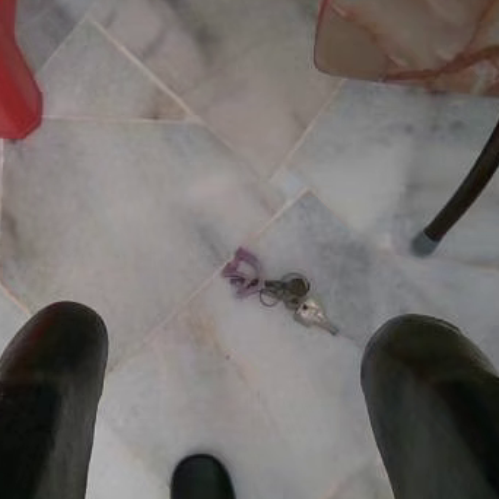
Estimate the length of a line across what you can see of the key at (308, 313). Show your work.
Real span: about 4.4 cm
Opposite edges: (299, 304), (326, 331)
Span in the image = sqrt((326 - 299)^2 + (331 - 304)^2) = 38 px
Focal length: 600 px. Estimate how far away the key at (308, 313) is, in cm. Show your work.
Depth = focal length * real span / span in the image = 600 * 4.4 / 38 = 69.5 cm
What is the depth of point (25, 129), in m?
0.719
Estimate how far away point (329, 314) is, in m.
0.693
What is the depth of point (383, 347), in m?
0.098
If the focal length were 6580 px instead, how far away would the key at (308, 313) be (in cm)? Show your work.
Depth = focal length * real span / span in the image = 6580 * 4.4 / 38 = 761.9 cm
